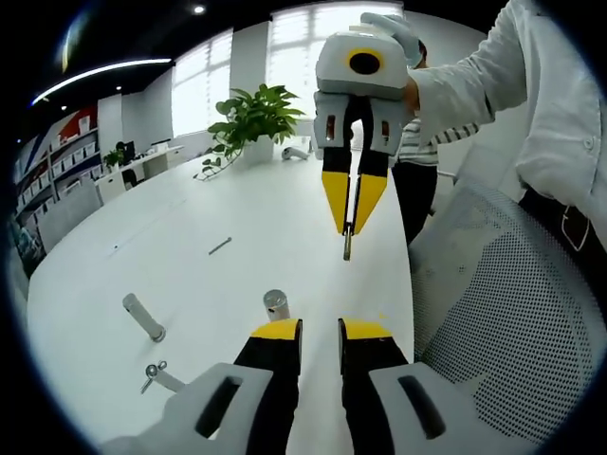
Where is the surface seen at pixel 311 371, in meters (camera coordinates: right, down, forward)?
(-0.005, 0.131, 0.155)

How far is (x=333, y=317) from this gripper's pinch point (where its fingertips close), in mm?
104

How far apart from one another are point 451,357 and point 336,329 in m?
0.132

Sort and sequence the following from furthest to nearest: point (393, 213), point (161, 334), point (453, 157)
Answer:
point (453, 157) → point (393, 213) → point (161, 334)

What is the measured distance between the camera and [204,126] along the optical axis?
2.788 m

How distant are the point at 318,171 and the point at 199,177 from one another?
0.478 meters

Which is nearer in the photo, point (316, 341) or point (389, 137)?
point (389, 137)

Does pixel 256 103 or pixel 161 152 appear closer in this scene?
pixel 256 103

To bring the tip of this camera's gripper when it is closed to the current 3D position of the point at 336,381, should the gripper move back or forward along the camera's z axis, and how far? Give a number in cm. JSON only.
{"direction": "forward", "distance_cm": 3.0}

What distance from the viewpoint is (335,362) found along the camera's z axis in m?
0.163

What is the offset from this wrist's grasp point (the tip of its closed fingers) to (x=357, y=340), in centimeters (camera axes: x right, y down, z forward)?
(1.5, -0.9, -3.4)

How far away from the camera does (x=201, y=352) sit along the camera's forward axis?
0.158m

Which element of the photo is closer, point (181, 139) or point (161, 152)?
point (161, 152)

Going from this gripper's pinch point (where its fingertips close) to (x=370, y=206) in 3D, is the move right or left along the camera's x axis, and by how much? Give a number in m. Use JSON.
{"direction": "right", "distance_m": 0.037}

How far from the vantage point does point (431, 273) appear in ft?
0.841

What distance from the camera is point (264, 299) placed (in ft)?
0.506

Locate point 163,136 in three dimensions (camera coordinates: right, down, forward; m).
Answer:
(-3.371, -2.090, 3.079)

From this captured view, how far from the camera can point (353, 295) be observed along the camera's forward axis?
0.238 meters

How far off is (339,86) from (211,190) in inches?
21.55

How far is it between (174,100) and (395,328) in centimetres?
472.7

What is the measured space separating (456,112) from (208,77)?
383.1 centimetres

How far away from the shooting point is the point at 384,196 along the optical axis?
51.5 cm

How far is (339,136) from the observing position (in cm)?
15.0

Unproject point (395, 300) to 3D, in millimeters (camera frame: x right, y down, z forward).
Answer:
(99, 86, 227)

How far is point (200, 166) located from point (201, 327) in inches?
38.05

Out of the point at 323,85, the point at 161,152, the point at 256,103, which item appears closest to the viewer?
the point at 323,85

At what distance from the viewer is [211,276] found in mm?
257
